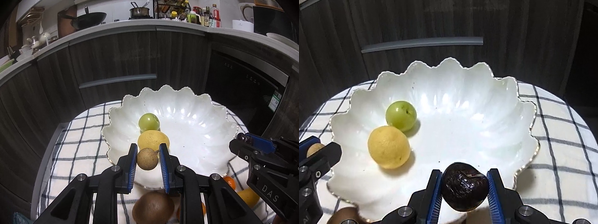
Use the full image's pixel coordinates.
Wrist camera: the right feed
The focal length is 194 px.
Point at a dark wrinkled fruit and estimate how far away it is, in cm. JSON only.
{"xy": [465, 190], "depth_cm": 10.2}
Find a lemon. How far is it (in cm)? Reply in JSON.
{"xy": [389, 146], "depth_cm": 21.9}
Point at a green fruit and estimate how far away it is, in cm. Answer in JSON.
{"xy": [401, 115], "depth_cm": 27.0}
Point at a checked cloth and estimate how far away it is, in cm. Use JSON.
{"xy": [565, 134], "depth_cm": 28.7}
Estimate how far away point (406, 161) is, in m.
0.258
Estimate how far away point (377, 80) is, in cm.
31.0
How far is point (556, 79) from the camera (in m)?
0.829
